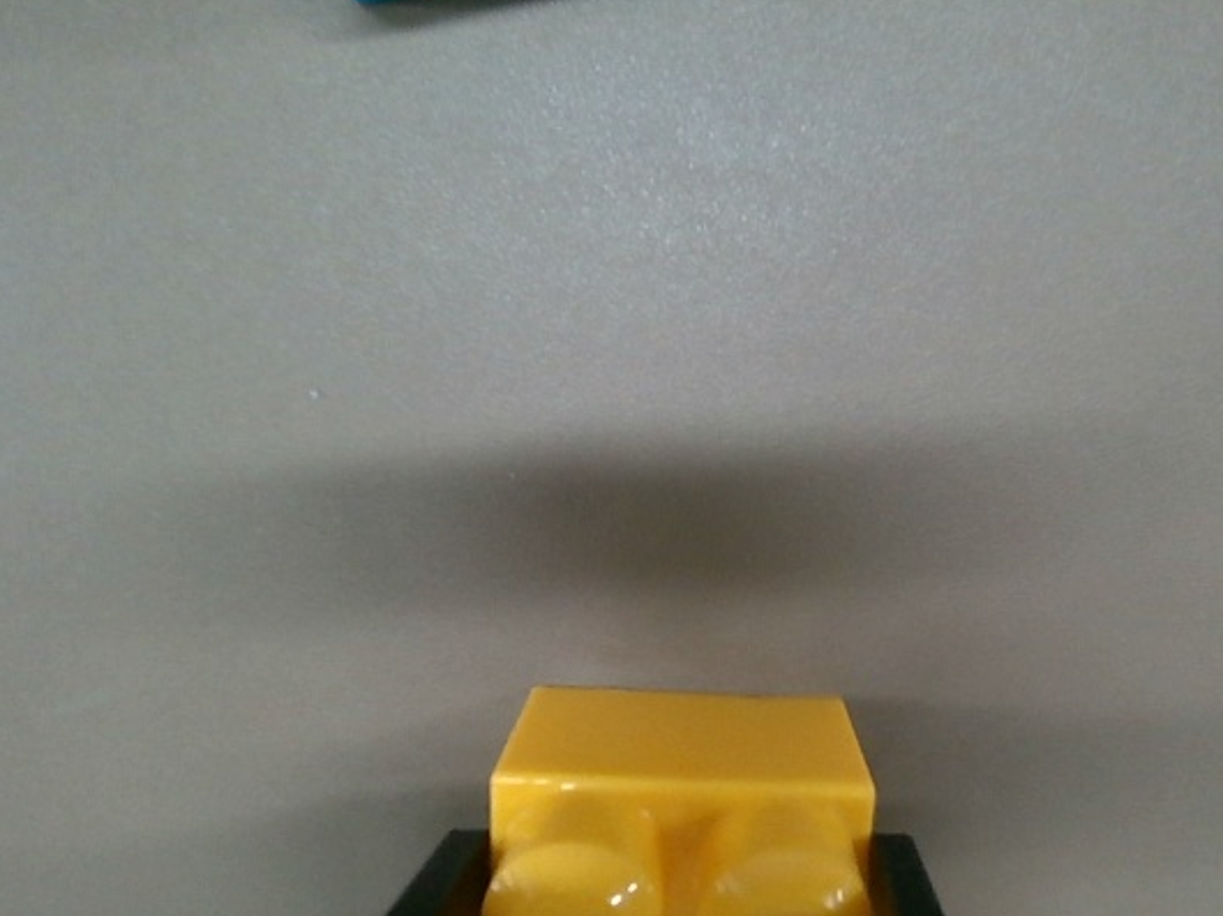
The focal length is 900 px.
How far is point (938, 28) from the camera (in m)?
0.151
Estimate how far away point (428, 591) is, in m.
0.168
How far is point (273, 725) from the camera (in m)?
0.173
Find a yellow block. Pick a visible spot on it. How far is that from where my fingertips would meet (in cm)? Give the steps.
Where the fingertips would meet: at (680, 871), depth ≈ 16.4 cm
Yellow block: at (661, 817), depth ≈ 14.7 cm
Ahead = object depth - fingertip depth = 14.7 - 16.4 = -1.7 cm
Right of the fingertips ≈ -0.2 cm
Down from the fingertips ≈ -1.5 cm
Total distance = √(ahead² + right² + down²) = √((-1.7)² + (-0.2)² + (-1.5)²) = 2.3 cm
